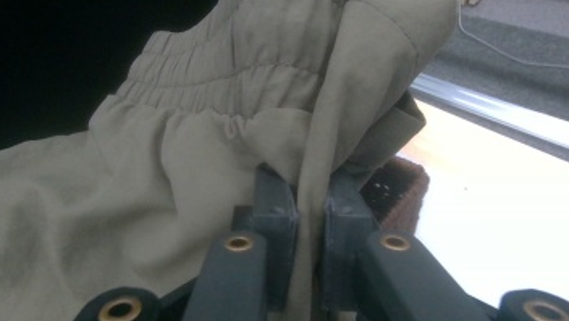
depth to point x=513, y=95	1259 mm
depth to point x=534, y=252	326 mm
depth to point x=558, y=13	1429 mm
